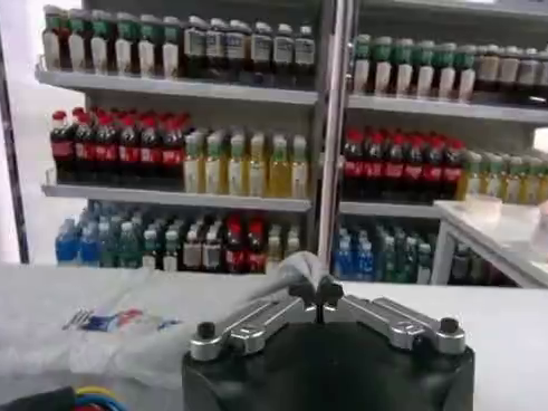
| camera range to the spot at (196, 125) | 1564 millimetres |
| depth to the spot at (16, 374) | 333 millimetres |
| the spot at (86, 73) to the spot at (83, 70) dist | 14 millimetres |
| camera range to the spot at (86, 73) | 1247 millimetres |
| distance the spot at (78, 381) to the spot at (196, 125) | 1337 millimetres |
